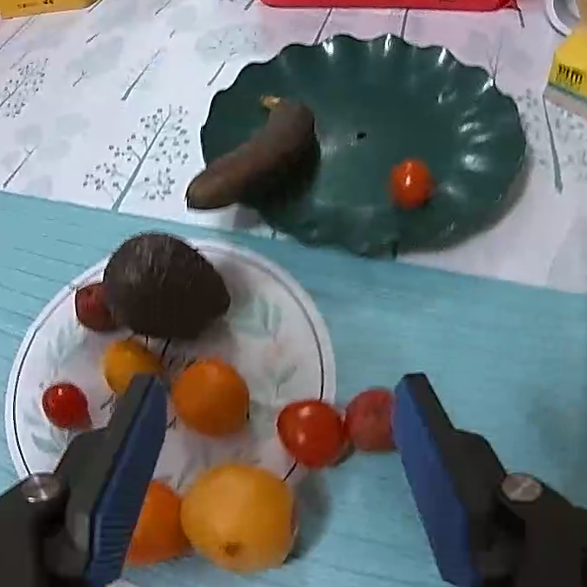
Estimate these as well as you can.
> If one sentence says the dark avocado is not left of centre and another says the dark avocado is not right of centre, which sentence is wrong, the second or the first?
the first
> Say the dark avocado is blown leftward. Does it drift toward the edge or the middle of the image?
the edge
